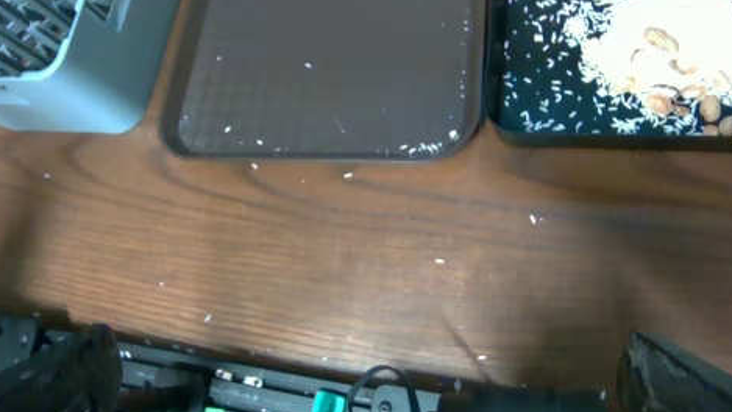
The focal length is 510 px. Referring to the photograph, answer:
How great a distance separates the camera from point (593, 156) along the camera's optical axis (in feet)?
1.21

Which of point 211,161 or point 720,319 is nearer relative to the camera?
point 720,319

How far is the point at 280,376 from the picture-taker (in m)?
0.38

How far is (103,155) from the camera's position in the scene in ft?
1.64

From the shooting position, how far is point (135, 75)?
48.5 cm

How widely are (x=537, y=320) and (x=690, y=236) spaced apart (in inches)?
4.52

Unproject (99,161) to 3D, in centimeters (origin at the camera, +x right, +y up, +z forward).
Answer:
(-26.5, 4.4, 49.8)

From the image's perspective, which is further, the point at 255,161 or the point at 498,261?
the point at 255,161

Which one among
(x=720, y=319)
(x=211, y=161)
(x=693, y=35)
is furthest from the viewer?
(x=211, y=161)

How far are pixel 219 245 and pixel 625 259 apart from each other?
1.029 ft

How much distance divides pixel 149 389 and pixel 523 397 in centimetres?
28.0

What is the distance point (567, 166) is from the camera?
0.37 m

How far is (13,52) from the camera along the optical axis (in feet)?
1.79

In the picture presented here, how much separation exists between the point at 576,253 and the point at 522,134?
0.09 metres

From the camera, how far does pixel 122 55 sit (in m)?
0.47

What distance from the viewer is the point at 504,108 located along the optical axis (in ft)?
1.30

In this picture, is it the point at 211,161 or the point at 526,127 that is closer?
the point at 526,127

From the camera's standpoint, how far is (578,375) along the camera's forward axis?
33.3 centimetres

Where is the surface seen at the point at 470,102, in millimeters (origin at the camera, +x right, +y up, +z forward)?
(84, 84, 405)

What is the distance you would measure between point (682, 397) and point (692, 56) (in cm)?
37.2

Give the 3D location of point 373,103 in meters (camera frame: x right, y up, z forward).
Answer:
(0.007, 0.087, 0.429)

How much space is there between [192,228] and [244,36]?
0.639ft

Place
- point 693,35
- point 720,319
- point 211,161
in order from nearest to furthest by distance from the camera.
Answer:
point 720,319 < point 693,35 < point 211,161
